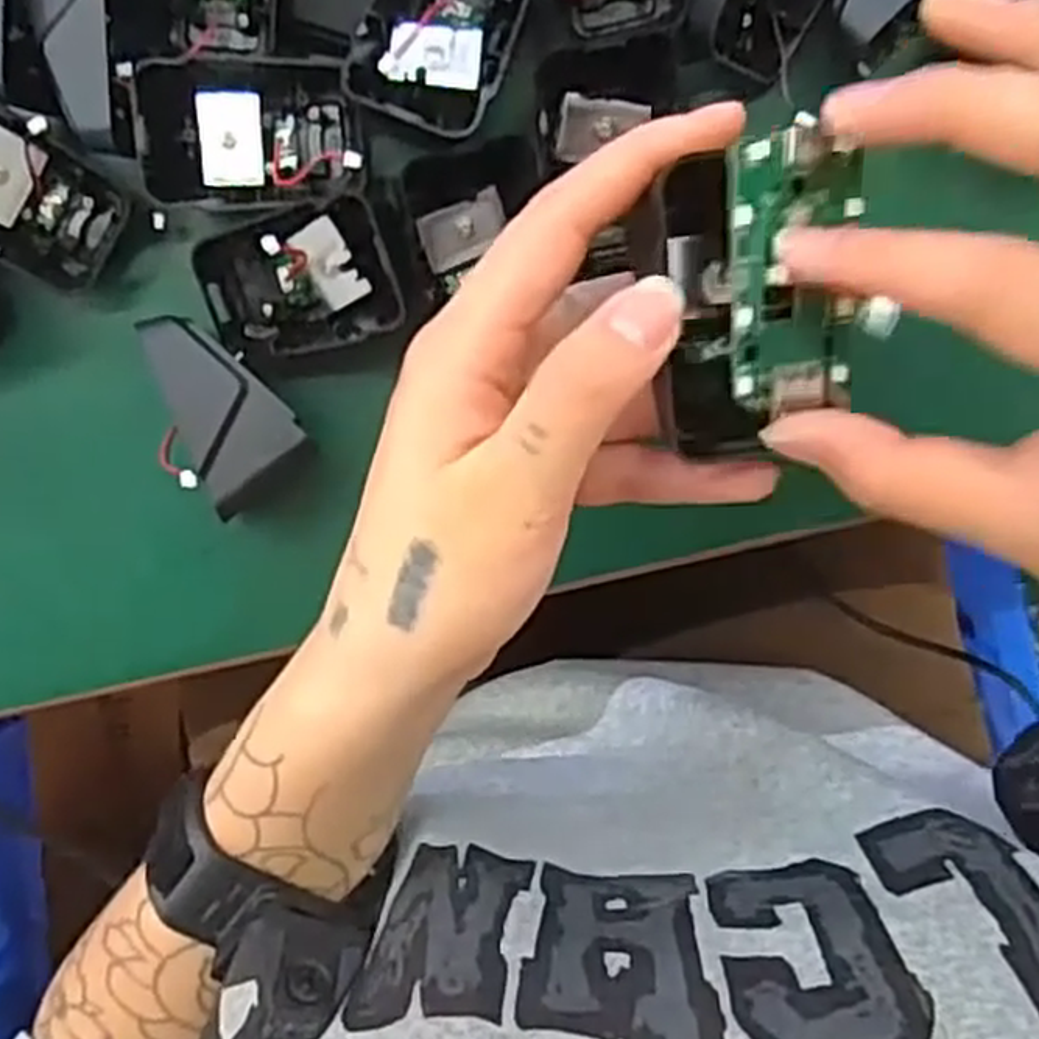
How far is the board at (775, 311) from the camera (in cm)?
24.5
